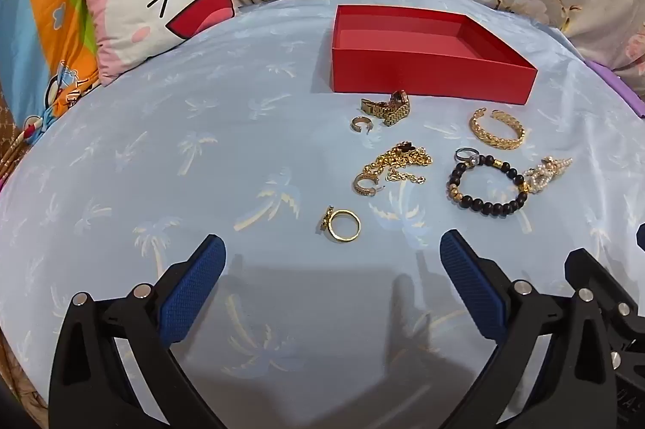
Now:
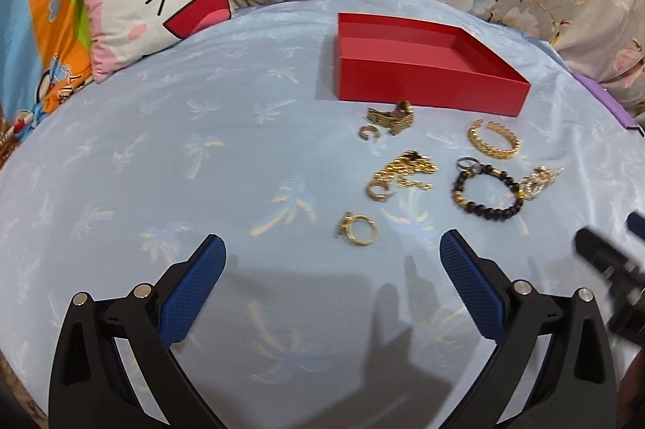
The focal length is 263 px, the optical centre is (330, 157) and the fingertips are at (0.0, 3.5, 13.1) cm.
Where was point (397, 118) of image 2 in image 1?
[392, 109]
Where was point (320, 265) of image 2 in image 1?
[300, 261]
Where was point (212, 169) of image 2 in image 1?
[205, 165]
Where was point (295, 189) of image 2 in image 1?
[282, 183]
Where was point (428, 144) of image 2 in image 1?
[425, 135]
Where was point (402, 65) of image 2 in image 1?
[399, 53]
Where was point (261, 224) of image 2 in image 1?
[245, 218]
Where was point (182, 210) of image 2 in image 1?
[174, 206]
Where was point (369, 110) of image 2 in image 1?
[363, 101]
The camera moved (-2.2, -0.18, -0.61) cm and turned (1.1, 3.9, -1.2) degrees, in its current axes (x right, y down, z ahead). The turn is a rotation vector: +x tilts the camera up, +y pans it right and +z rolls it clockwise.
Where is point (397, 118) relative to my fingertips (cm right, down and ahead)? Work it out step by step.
In image 1: (392, 109)
Lens distortion: small
Corrected for the turn = (392, 109) rotated by (-1.1, -3.9, 1.2) degrees = (374, 116)
Shift in x = 374 - 397 = -23 px
Pixels from centre = 374 - 330 = 44 px
Depth = (focal length * move right - pixels from centre * move ahead) / shift = (263 * (-2.2) - 44 * (-0.61)) / (-23) = (-578.6 - (-26.84)) / (-23) = -551.76 / (-23) = 24.0 cm
Right of the camera ~ 6.3 cm
Down from the camera ~ -3.6 cm
From the fingertips = (right, down, depth) - fingertips = (6.3, -3.6, 24.0) - (0.0, 3.5, 13.1) = (6.3, -7.1, 10.9) cm
Would closing now pinch that exact spot? no
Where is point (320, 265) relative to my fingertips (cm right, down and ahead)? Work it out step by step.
In image 1: (300, 261)
Lens distortion: small
Corrected for the turn = (300, 261) rotated by (-1.1, -3.9, 1.2) degrees = (279, 267)
Shift in x = 279 - 320 = -41 px
Pixels from centre = 279 - 330 = -51 px
Depth = (focal length * move right - pixels from centre * move ahead) / shift = (263 * (-2.2) - (-51) * (-0.61)) / (-41) = (-578.6 - 31.11) / (-41) = -609.71 / (-41) = 14.9 cm
Right of the camera ~ -0.6 cm
Down from the camera ~ 6.6 cm
From the fingertips = (right, down, depth) - fingertips = (-0.6, 6.6, 14.9) - (0.0, 3.5, 13.1) = (-0.6, 3.1, 1.8) cm
Would closing now pinch that exact spot? no
